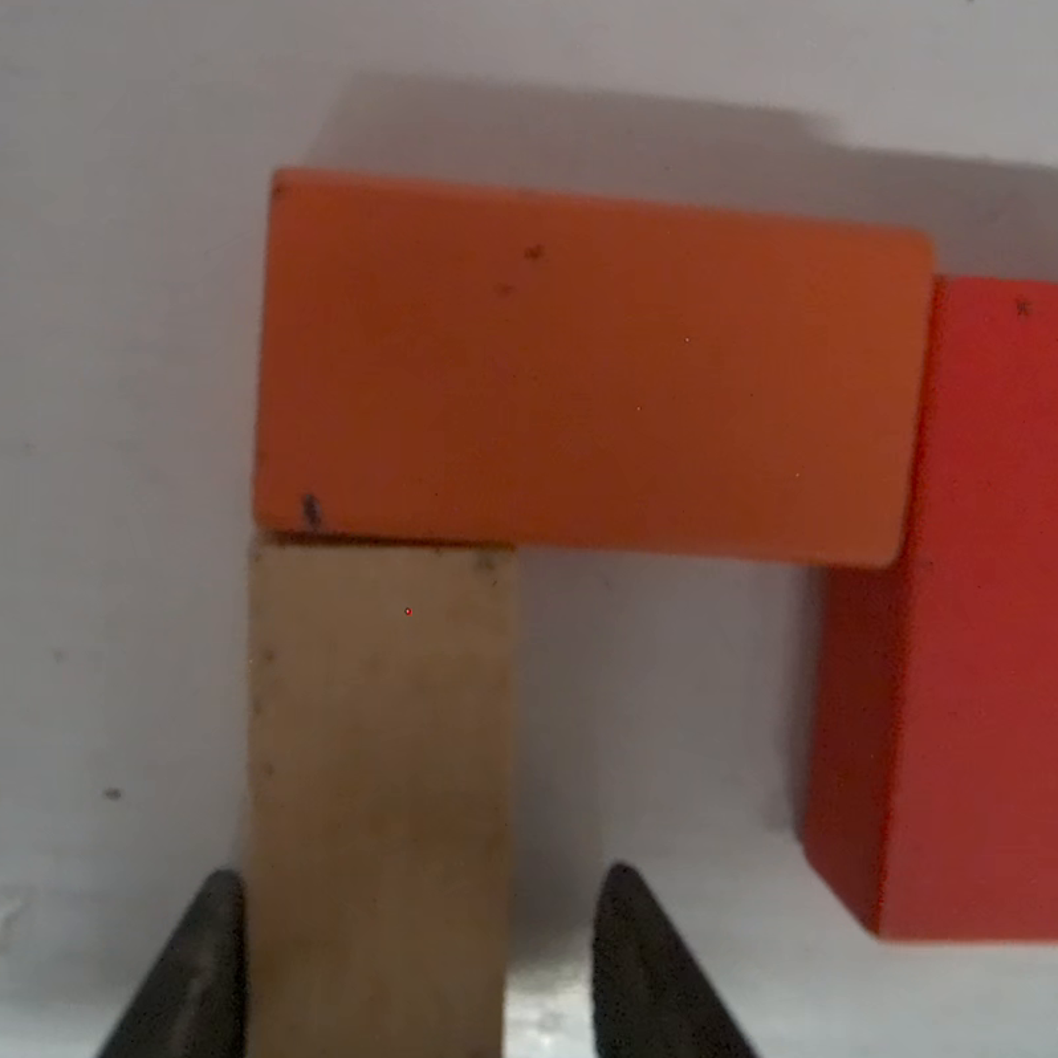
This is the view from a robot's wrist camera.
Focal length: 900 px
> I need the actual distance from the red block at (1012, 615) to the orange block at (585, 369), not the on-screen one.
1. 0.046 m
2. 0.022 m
1
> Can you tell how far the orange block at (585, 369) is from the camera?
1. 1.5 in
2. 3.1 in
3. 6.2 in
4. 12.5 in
2
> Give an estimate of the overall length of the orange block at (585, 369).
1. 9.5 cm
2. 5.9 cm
2
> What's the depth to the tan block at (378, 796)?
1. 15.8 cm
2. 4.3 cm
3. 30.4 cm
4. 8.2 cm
4
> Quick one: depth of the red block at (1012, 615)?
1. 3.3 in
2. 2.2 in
1
